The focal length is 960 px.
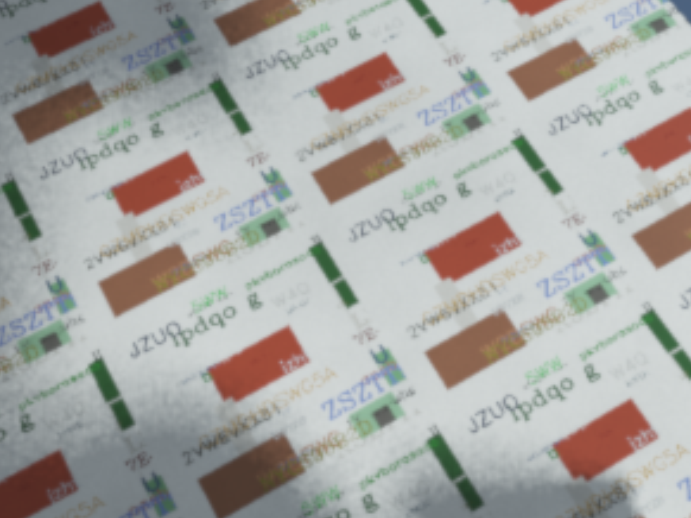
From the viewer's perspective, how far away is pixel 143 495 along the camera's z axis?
19.1cm

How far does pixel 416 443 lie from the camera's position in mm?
186

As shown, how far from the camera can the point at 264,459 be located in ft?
0.62

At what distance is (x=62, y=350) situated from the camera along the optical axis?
0.690 feet
